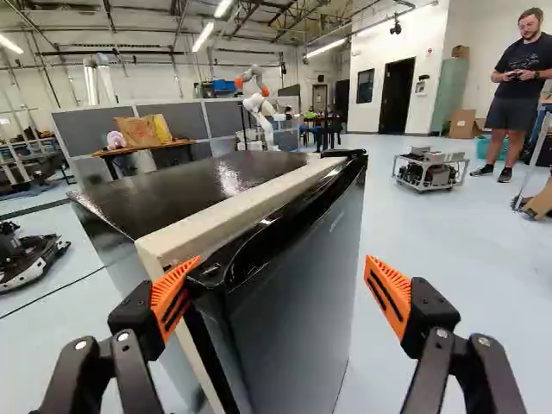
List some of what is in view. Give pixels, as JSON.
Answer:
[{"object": "glossy black door", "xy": [297, 302]}]

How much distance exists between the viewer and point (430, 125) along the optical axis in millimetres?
5856

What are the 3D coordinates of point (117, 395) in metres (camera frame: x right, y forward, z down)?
(-0.636, 0.756, 0.689)

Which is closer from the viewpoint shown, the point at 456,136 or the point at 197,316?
the point at 197,316

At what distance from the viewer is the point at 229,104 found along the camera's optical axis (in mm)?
2991

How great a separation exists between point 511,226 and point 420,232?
0.731m

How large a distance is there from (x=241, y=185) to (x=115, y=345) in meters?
0.238

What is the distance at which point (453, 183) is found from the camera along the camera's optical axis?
235.1 cm

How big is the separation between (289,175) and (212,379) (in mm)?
283

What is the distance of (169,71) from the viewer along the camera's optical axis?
5783mm

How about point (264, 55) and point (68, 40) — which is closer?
point (68, 40)

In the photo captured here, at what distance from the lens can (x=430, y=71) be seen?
544.8cm

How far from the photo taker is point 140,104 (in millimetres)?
2301

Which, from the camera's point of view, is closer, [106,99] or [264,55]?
[106,99]

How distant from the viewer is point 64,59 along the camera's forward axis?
14.882ft

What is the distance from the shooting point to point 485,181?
245.4cm

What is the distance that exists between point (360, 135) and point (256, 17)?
4.860 m

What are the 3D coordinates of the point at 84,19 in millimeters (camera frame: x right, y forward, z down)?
(-4763, 4586, -4671)
